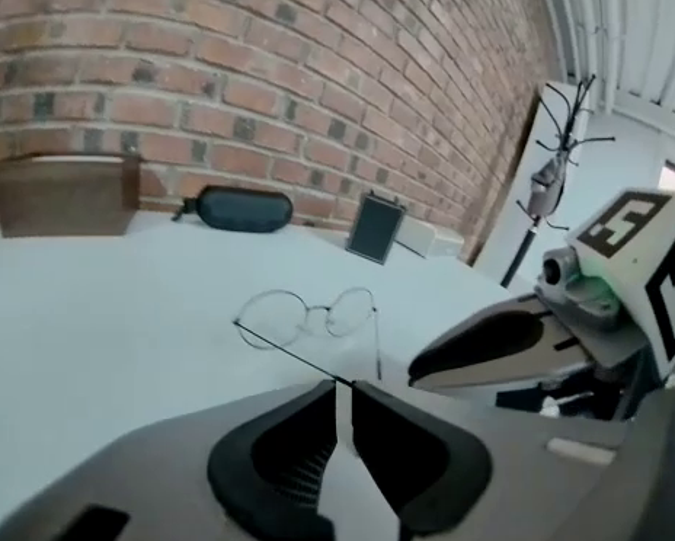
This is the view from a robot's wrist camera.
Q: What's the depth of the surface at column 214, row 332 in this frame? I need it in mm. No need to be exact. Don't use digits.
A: One hundred sixty-six millimetres
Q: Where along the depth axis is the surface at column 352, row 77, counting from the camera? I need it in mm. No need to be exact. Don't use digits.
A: Three hundred ninety-one millimetres
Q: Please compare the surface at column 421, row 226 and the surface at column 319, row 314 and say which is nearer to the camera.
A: The surface at column 319, row 314
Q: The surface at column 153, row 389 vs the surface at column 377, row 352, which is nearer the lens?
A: The surface at column 153, row 389
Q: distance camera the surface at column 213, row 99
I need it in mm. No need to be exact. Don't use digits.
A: Two hundred ninety-one millimetres
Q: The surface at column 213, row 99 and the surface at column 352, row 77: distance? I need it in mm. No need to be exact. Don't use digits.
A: Two hundred ninety-three millimetres
